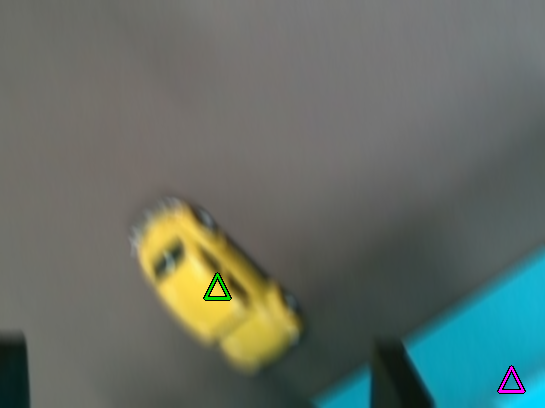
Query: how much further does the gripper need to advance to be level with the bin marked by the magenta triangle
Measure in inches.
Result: 3.0 inches
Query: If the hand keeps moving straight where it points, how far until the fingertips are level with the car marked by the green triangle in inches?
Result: 6.0 inches
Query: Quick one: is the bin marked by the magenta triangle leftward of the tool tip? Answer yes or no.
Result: No
